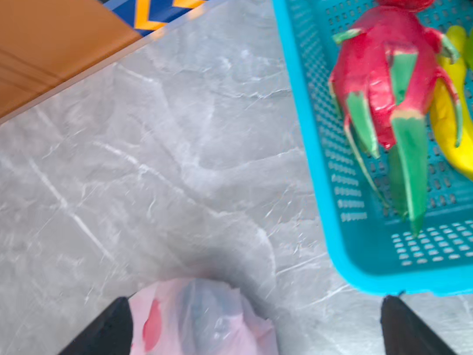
Could the gripper sweep through the whole left half of the photo and hit the part of the teal basket seen at x=316, y=126? No
With x growing to the right, is centre_x minus the teal basket seen at x=316, y=126's x greater than zero? No
Could the gripper sweep through the whole right half of the photo and hit the dragon fruit seen at x=382, y=80? Yes
